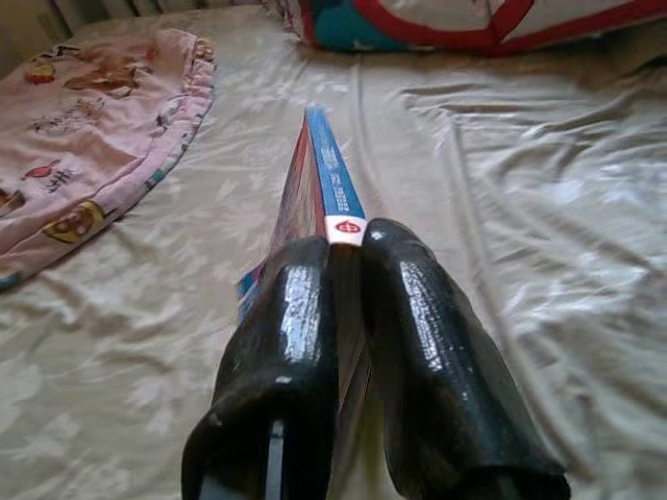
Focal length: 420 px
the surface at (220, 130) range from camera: 812 mm.
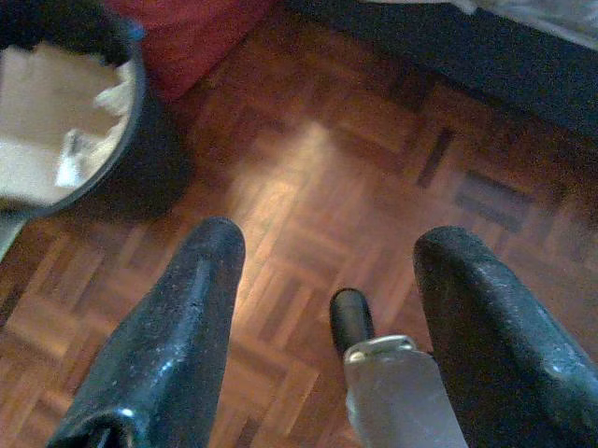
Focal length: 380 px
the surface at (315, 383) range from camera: 656 mm.
